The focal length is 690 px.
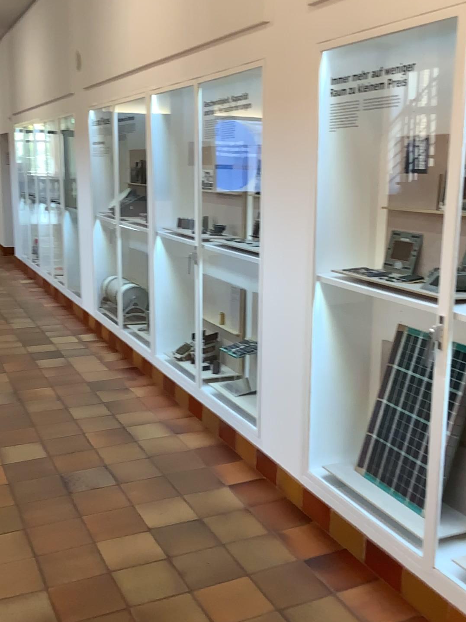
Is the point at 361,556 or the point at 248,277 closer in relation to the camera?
the point at 361,556

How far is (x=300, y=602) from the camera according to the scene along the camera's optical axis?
105 inches

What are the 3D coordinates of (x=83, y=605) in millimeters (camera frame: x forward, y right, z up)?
(2606, -560, -1098)

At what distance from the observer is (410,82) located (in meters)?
3.00

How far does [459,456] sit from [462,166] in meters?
1.17

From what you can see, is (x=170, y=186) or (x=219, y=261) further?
(x=170, y=186)

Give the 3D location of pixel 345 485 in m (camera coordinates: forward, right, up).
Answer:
(3.18, 0.52, -0.80)

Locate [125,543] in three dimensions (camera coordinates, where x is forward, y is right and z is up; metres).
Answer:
(3.02, -0.47, -1.01)

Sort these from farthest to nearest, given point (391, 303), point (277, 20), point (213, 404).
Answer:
point (213, 404) > point (277, 20) > point (391, 303)

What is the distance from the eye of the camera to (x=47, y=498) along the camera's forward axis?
339 centimetres

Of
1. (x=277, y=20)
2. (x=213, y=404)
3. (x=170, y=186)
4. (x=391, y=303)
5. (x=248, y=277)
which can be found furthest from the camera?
(x=170, y=186)

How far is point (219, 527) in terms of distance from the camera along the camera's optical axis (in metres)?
3.18

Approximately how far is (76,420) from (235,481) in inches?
51.1

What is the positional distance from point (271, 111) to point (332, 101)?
30cm

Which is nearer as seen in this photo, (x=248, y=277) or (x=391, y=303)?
(x=391, y=303)

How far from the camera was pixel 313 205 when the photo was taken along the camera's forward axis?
10.3 feet

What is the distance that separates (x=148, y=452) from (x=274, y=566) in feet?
4.23

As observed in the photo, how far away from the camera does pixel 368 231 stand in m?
3.26

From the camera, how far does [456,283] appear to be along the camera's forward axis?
2.67 meters

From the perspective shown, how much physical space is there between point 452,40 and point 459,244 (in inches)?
28.5

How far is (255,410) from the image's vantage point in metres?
3.92

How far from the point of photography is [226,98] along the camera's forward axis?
454 centimetres

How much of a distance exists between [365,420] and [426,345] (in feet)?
2.13
